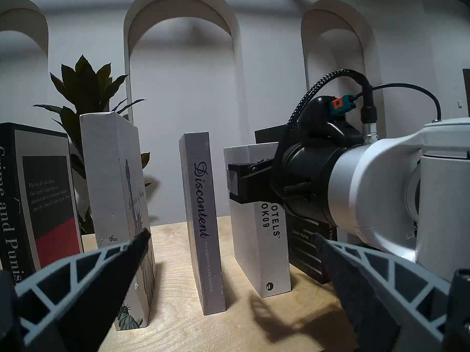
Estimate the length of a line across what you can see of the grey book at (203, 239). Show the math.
Real span ≈ 23.8 cm
Opposite edges: (193, 133), (210, 314)
Apparent span = √((210 - 193)² + (314 - 133)²) = 182 px
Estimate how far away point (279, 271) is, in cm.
34.8
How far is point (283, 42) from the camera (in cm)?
178.9
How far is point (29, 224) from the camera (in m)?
0.262
